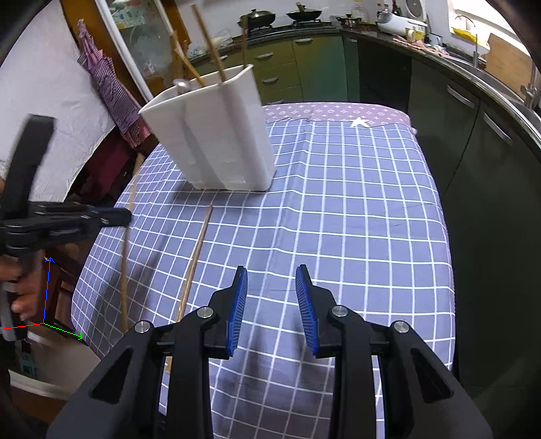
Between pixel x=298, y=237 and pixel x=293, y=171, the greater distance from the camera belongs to pixel x=293, y=171.
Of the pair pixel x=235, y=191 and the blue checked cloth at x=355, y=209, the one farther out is pixel x=235, y=191.
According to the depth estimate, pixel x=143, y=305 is 22.7 centimetres from the camera.
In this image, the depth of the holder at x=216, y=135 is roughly 20.8 centimetres.
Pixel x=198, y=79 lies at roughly 19.9 centimetres from the camera.
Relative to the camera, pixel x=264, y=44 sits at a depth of 111.3 centimetres.
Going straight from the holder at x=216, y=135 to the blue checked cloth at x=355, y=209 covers 18.0 centimetres.
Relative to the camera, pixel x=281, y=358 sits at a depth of 16.4 centimetres.
